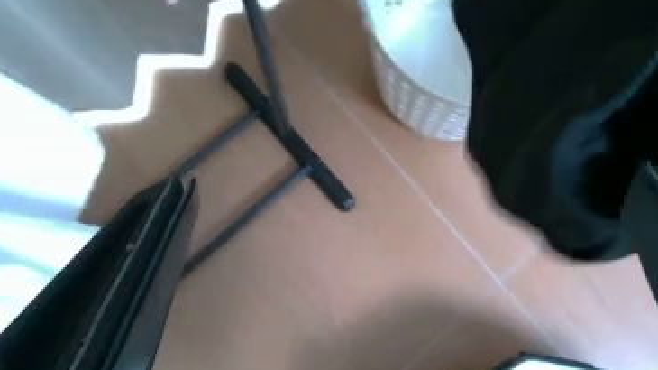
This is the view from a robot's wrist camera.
What is the depth value of the spot at pixel column 467, row 215?
[1] 0.79 meters
[2] 1.22 meters
Answer: [2]
camera to the spot at pixel column 141, row 58 distance pls
[1] 1.25 meters
[2] 2.02 meters
[3] 5.32 meters
[4] 3.28 meters
Answer: [1]
the depth at the spot at pixel column 219, row 363?
[1] 1.16 meters
[2] 1.95 meters
Answer: [1]
How far back from the lens is the spot at pixel column 345, row 338?
[1] 2.00 meters
[2] 1.17 meters
Answer: [2]
How far from the camera would you say the spot at pixel column 109, row 206 is?
[1] 1.23 meters
[2] 0.81 meters
Answer: [1]
